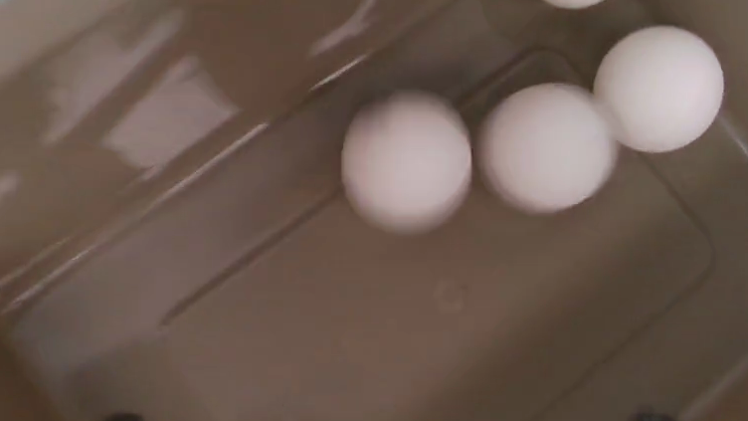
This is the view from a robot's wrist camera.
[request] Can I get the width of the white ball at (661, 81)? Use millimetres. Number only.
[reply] 37
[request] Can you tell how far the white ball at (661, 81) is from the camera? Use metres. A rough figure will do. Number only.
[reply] 0.27
